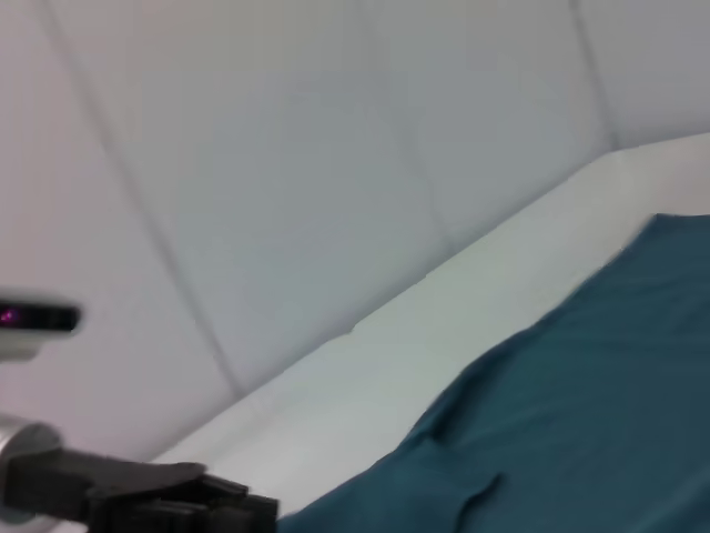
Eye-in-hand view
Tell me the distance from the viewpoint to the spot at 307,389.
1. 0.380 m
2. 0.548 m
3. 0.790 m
3.
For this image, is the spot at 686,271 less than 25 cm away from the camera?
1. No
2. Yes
1.
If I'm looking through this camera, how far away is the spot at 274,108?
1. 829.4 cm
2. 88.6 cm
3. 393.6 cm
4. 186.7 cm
2.
